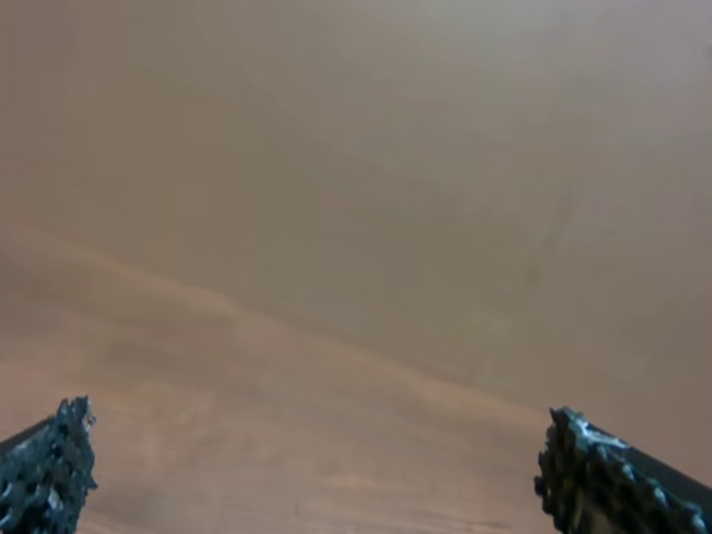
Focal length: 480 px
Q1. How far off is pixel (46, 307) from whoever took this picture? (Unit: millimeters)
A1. Maybe 473 mm.

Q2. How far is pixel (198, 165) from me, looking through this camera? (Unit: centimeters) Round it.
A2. About 63 cm.

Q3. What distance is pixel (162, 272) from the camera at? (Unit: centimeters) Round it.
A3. That's 62 cm.

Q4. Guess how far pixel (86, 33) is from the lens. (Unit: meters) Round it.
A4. About 0.57 m.

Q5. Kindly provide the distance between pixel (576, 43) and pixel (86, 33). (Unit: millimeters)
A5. Around 592 mm, point to point.

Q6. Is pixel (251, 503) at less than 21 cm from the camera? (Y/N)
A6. N

